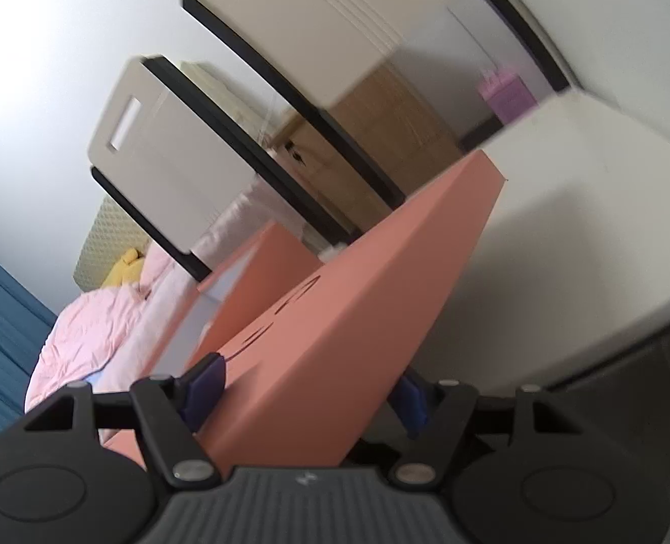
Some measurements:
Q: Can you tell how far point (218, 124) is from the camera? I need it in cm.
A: 57.2 cm
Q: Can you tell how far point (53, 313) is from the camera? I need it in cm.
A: 264.6 cm
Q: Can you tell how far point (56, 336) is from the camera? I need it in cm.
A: 129.4 cm
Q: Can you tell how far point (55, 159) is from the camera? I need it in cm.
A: 164.6 cm
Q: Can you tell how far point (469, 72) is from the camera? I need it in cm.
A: 118.8 cm
